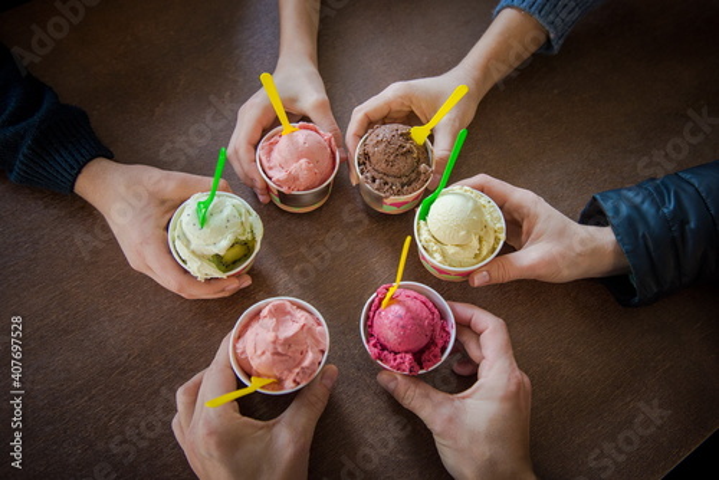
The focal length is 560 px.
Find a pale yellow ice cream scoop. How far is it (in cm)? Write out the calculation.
Location: (462, 227)
Edges: (423, 246), (498, 210)
Size in pixels = √((498 − 423)² + (246 − 210)²) = 83 px
Physical size ≈ 6.9 cm
Depth = focal length × physical size ÷ size in pixels = 560 × 6.9 ÷ 83 = 46.6 cm
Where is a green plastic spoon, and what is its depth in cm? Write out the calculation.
Location: (445, 174)
Edges: (422, 219), (466, 130)
Size in pixels = √((466 − 422)² + (219 − 130)²) = 99 px
Physical size ≈ 8.5 cm
Depth = focal length × physical size ÷ size in pixels = 560 × 8.5 ÷ 99 = 48.1 cm
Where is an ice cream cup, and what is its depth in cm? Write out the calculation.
Location: (255, 314)
Edges: (235, 372), (312, 306)
Size in pixels = √((312 − 235)² + (372 − 306)²) = 101 px
Physical size ≈ 8.1 cm
Depth = focal length × physical size ÷ size in pixels = 560 × 8.1 ÷ 101 = 44.9 cm
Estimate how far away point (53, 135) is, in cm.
49.2
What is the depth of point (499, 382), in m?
0.436
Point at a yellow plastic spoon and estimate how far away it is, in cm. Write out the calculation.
Location: (399, 273)
Edges: (384, 308), (410, 236)
Size in pixels = √((410 − 384)² + (308 − 236)²) = 77 px
Physical size ≈ 5.9 cm
Depth = focal length × physical size ÷ size in pixels = 560 × 5.9 ÷ 77 = 42.9 cm
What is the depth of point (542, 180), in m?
0.560
